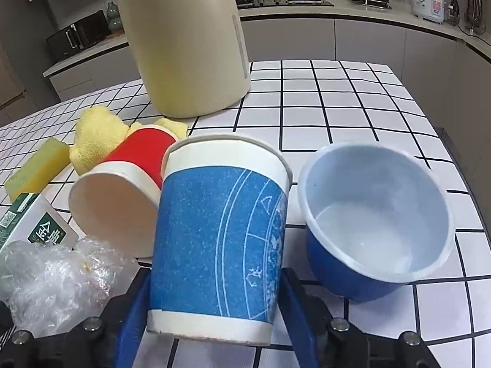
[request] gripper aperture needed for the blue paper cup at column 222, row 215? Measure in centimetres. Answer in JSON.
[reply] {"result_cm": 4.9}
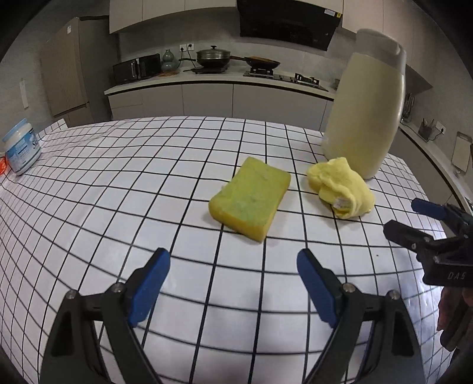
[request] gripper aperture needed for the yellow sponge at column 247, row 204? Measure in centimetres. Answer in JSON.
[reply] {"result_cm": 5.7}
